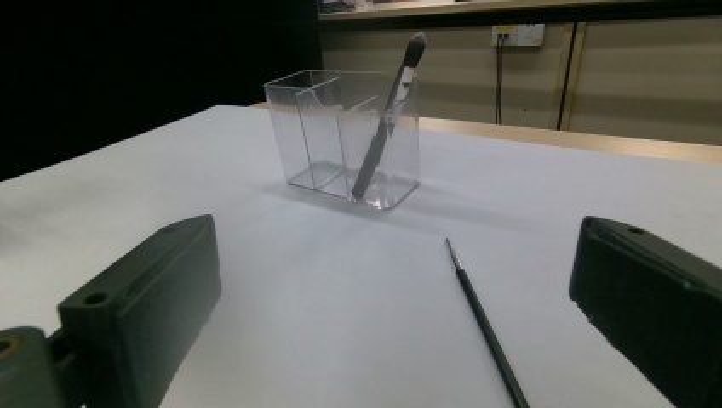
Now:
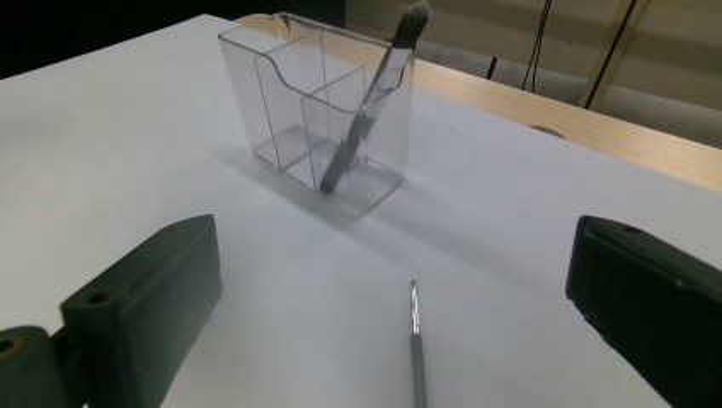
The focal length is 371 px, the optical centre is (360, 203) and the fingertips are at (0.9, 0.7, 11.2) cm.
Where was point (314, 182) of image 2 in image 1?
[347, 191]
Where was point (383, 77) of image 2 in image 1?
[398, 91]
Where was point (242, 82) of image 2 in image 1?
[283, 119]
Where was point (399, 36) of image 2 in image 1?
[407, 58]
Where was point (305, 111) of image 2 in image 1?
[340, 126]
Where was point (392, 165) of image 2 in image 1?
[408, 175]
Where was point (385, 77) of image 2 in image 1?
[399, 91]
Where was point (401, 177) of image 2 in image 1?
[417, 181]
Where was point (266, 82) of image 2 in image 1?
[306, 111]
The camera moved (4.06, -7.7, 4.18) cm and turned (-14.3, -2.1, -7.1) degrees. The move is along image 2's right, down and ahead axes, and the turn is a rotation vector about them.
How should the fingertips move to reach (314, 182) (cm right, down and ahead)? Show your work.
Match in image 1: (347, 191)
Lens distortion: small
With the camera's turn undone = (347, 191) rotated by (14.3, 2.1, 7.1) degrees = (368, 95)
Disparity in y = 95 − 182 = -87 px
Pixels from centre = 95 − 203 = -108 px
Depth = (focal length × move down − pixels from centre × move ahead) / disparity = (371 × (-7.7) − (-108) × 4.18) / (-87) = (-2856.7 − (-451.44)) / (-87) = -2405.26 / (-87) = 27.6 cm
Right of the camera = (x − centre x) × depth / focal length = (314 − 360) × 27.6 / 371 = -3.4 cm
Down from the camera = (y − centre y) × depth / focal length = (182 − 203) × 27.6 / 371 = -1.6 cm
From the fingertips = (right, down, depth) − fingertips = (-3.4, -1.6, 27.6) − (0.9, 0.7, 11.2) = (-4.3, -2.3, 16.4) cm
Would closing now pinch that exact spot? no
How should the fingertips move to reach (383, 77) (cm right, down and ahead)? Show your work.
Match in image 1: (398, 91)
Lens distortion: small
With the camera's turn undone = (398, 91) rotated by (14.3, 2.1, 7.1) degrees = (439, -14)
Disparity in y = -14 − 77 = -91 px
Pixels from centre = -14 − 203 = -217 px
Depth = (focal length × move down − pixels from centre × move ahead) / disparity = (371 × (-7.7) − (-217) × 4.18) / (-91) = (-2856.7 − (-907.06)) / (-91) = -1949.64 / (-91) = 21.4 cm
Right of the camera = (x − centre x) × depth / focal length = (383 − 360) × 21.4 / 371 = 1.3 cm
Down from the camera = (y − centre y) × depth / focal length = (77 − 203) × 21.4 / 371 = -7.3 cm
From the fingertips = (right, down, depth) − fingertips = (1.3, -7.3, 21.4) − (0.9, 0.7, 11.2) = (0.4, -8.0, 10.2) cm
Would closing now pinch that exact spot? no
